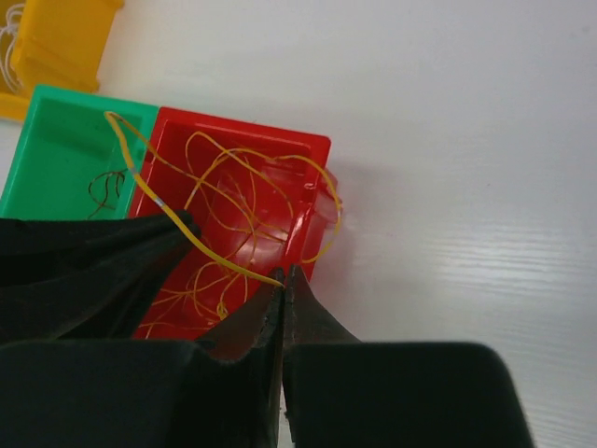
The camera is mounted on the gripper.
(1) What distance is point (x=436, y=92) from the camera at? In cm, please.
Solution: approximately 27.4 centimeters
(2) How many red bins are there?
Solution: There is one red bin.
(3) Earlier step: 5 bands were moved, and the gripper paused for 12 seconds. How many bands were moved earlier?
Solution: 5 bands
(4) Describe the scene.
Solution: A dark gripper holds a thin yellow band above a pale tabletop. Behind it are a red bin with more yellow bands in and over it, a green bin with a thin dark reddish band inside, and part of a yellow bin in the corner.
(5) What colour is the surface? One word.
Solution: White
